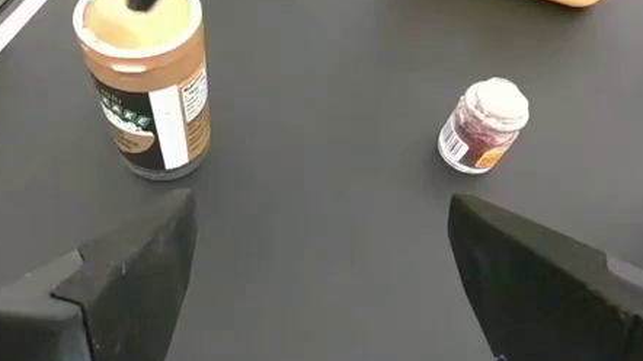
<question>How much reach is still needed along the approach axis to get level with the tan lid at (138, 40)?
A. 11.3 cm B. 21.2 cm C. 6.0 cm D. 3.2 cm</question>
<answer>A. 11.3 cm</answer>
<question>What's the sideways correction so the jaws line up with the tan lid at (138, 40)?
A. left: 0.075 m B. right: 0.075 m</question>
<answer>A. left: 0.075 m</answer>
